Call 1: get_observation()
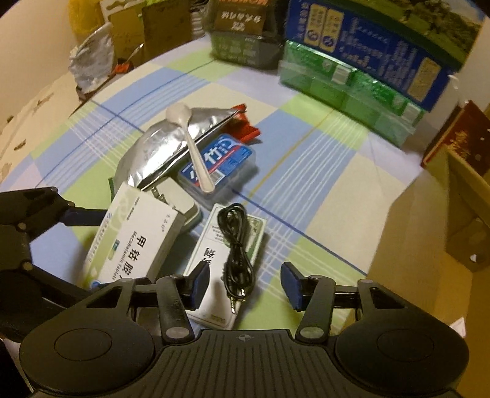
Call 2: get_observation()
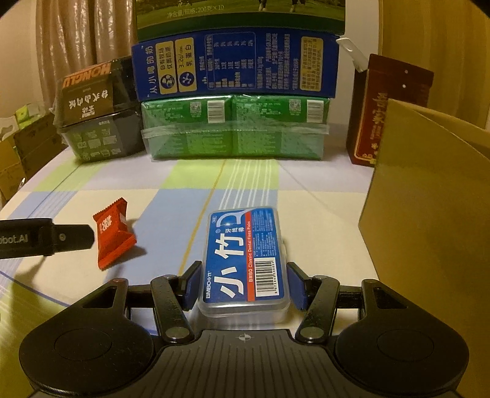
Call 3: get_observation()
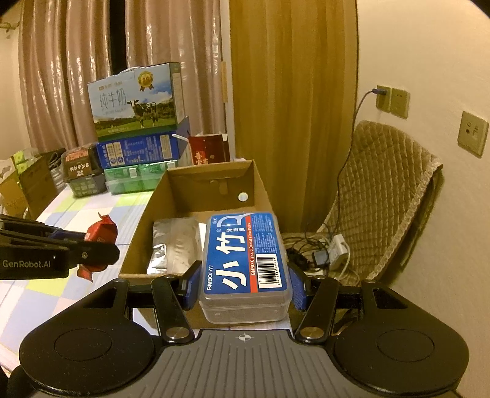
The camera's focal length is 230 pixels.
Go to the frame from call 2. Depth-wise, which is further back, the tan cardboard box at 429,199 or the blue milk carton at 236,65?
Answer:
the blue milk carton
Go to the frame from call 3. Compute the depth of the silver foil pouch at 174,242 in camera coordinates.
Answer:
approx. 35.4 cm
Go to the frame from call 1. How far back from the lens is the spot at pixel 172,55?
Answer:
approx. 45.4 cm
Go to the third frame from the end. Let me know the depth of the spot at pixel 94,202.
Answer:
approx. 25.6 cm
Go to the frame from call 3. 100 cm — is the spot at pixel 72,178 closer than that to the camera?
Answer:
yes
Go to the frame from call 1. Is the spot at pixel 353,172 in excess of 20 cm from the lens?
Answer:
yes
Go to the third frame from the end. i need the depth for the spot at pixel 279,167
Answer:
approx. 29.3 cm
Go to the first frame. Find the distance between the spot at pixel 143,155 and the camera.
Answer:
approx. 24.0 cm
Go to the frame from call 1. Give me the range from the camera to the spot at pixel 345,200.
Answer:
approx. 27.5 cm
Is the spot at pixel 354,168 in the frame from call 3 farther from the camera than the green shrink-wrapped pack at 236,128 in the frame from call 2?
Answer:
yes
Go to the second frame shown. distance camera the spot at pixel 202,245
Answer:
approx. 20.3 cm
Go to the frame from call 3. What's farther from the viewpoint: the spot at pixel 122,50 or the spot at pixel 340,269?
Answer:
the spot at pixel 122,50
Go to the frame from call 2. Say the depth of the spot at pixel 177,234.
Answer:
approx. 21.4 cm
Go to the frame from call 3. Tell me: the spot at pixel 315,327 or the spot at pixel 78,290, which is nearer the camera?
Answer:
the spot at pixel 315,327
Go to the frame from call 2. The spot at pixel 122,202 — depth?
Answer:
approx. 21.0 cm
